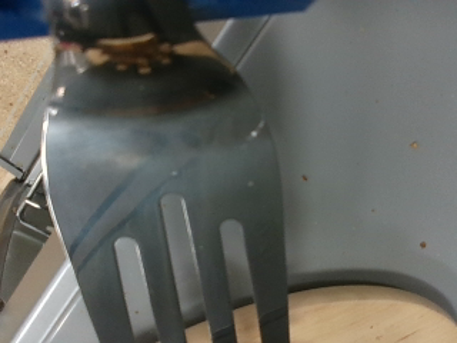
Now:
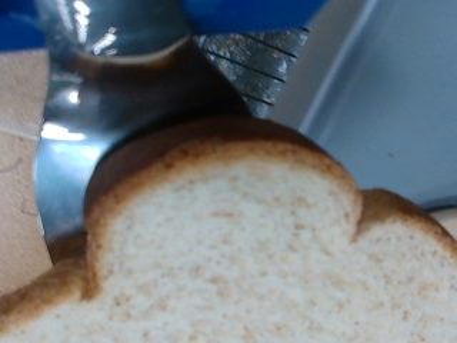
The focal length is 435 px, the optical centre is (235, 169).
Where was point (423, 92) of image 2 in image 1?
[358, 90]
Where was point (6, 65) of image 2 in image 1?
out of view
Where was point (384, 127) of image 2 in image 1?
[297, 131]
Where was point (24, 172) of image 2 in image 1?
out of view
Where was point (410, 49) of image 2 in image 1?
[342, 15]
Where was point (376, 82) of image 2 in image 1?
[287, 53]
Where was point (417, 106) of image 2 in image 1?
[348, 111]
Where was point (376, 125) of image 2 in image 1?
[284, 122]
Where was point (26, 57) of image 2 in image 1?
out of view
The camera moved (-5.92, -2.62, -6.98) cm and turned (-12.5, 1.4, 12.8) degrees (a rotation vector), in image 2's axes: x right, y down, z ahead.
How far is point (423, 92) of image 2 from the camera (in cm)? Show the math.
In image 1: (358, 90)
Lens distortion: small
Corrected for the turn = (358, 90) rotated by (12.5, -1.4, -12.8) degrees = (322, -39)
Disparity in y = -39 - 92 = -131 px
Pixels from centre = -39 - 169 = -208 px
Depth = (focal length * move down - pixels from centre * move ahead) / disparity = (435 * (-2.62) - (-208) * (-6.98)) / (-131) = (-1139.7 - 1451.84) / (-131) = -2591.54 / (-131) = 19.8 cm
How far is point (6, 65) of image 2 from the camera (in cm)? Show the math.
In image 1: out of view, so can't triangulate
Depth by eye ~ 37.7 cm
